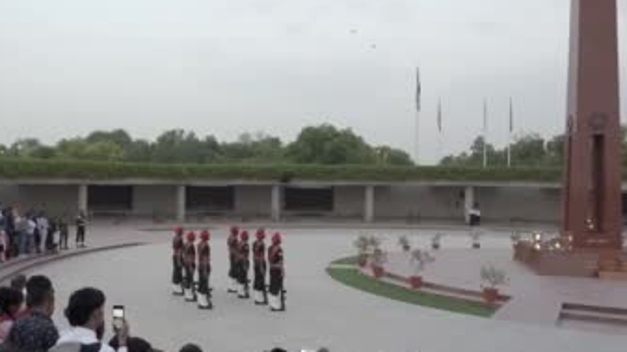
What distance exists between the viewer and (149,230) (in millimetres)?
29426

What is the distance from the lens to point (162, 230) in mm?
29699

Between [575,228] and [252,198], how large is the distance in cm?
2322

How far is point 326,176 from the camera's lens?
35456 millimetres

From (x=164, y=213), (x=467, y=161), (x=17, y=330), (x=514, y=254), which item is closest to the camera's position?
(x=17, y=330)

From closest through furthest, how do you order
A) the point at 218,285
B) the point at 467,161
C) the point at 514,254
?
the point at 218,285, the point at 514,254, the point at 467,161

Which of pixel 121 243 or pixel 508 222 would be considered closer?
pixel 121 243

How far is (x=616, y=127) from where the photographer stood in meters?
16.5

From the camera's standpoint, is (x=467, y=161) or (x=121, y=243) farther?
(x=467, y=161)

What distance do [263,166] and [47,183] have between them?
10963 millimetres

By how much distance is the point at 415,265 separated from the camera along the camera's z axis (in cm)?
1676

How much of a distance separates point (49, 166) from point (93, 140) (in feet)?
106

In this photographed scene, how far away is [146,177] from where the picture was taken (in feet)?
106

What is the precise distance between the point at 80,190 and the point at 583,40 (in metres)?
22.3

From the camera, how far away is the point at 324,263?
19.1m

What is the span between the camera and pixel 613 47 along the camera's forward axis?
1641cm

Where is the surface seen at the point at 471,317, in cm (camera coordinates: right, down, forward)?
(263, 241, 1175)

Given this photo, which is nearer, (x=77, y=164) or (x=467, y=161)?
(x=77, y=164)

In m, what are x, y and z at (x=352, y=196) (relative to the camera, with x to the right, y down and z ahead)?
(2.13, 1.19, 38.86)

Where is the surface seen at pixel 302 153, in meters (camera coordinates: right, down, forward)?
(-0.90, -1.57, 47.98)

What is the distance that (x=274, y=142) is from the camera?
58.4 metres

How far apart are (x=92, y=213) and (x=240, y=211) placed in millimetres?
8305

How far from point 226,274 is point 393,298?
15.3 feet
